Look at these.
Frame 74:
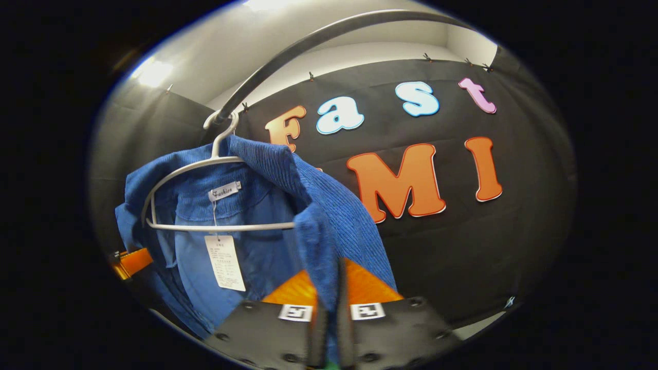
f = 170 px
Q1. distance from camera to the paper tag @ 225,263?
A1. about 7.0 in

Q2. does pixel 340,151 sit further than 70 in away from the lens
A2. no

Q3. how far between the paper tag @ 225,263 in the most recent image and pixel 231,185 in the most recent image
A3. about 5.0 in

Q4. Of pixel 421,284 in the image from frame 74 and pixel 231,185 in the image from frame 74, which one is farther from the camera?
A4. pixel 421,284 in the image from frame 74

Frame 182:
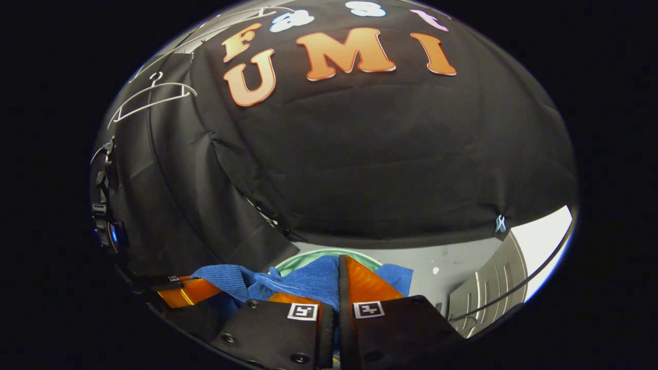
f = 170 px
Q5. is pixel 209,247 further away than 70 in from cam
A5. no

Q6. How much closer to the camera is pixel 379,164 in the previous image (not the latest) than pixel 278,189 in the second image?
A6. 9.9 in

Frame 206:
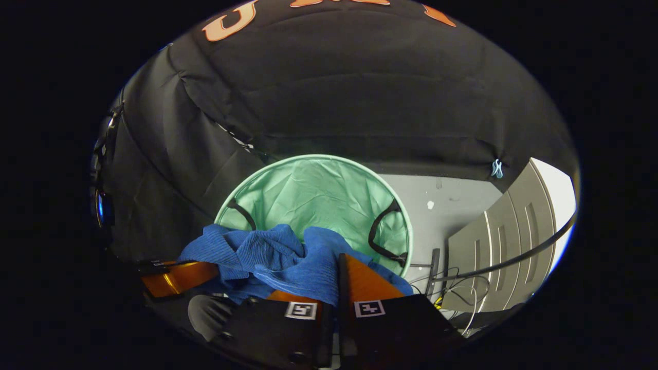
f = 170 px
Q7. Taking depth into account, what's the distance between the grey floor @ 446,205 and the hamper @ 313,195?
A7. about 32.5 in

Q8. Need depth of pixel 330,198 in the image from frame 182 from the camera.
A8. about 35.3 in

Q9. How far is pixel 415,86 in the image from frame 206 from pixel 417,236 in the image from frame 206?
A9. about 32.6 in

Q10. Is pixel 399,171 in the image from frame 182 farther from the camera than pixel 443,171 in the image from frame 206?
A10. no

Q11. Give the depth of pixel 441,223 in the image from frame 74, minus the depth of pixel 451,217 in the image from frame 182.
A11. -9.7 in

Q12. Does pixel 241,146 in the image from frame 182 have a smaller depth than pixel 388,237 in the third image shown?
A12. no

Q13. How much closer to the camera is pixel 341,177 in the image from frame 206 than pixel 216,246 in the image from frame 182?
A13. 15.9 in

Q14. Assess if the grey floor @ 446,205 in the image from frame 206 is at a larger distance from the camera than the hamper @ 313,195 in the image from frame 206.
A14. yes

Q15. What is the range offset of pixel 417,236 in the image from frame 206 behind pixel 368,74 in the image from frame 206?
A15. about 11.0 in

